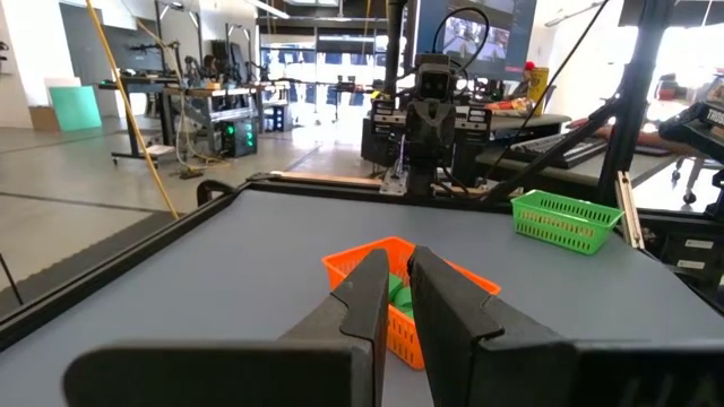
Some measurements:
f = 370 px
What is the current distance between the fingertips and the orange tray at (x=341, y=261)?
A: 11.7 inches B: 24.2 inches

A

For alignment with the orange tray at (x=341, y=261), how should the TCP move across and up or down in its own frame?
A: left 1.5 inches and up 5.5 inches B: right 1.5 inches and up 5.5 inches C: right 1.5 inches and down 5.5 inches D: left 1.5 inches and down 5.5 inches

D

